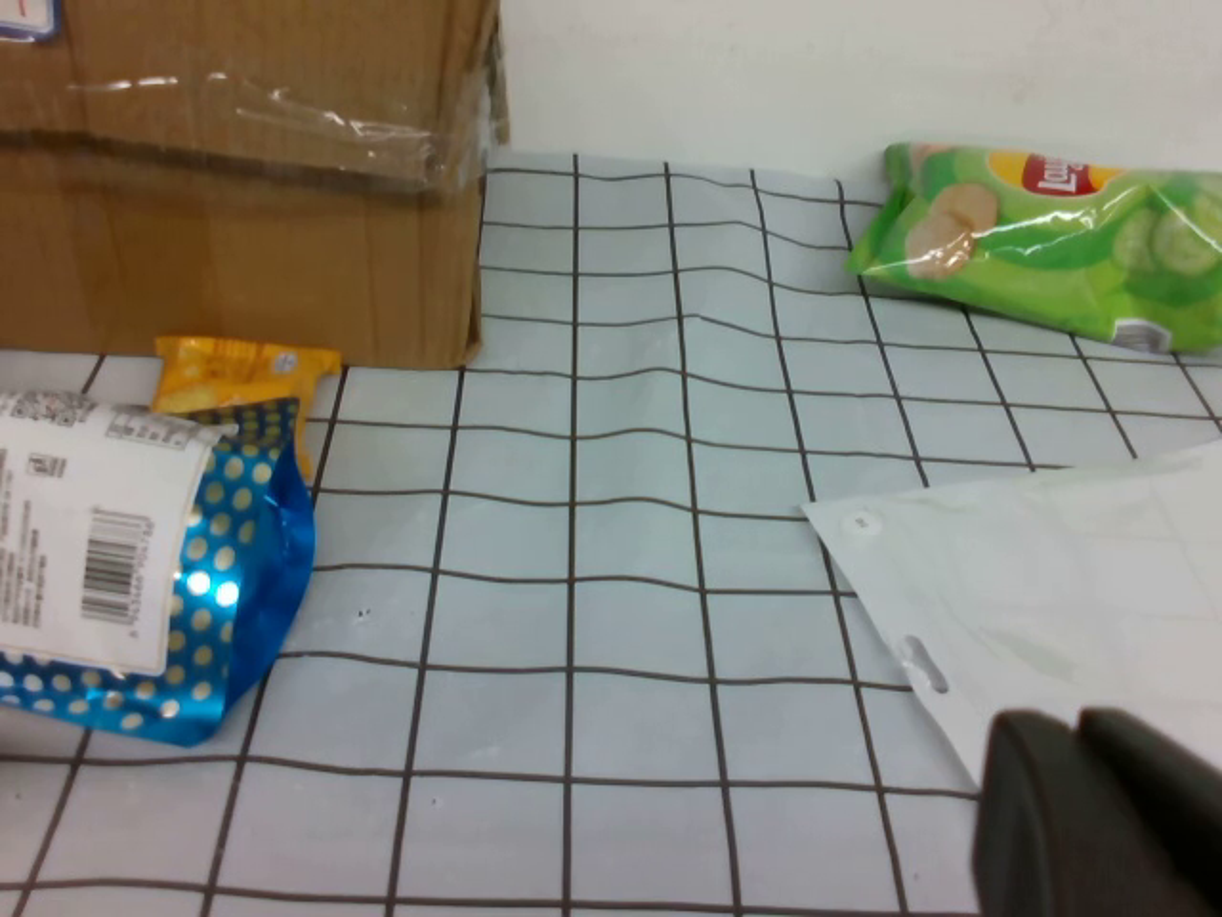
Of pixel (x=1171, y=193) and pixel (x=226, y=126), pixel (x=226, y=126) is higher.
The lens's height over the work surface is 31 centimetres.
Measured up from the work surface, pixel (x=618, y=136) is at 2 centimetres.
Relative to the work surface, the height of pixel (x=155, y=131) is 11 centimetres.
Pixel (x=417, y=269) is 5 centimetres above the work surface.
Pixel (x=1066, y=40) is 10 centimetres above the work surface.
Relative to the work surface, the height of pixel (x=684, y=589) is 0 centimetres.
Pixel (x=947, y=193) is 5 centimetres above the work surface.
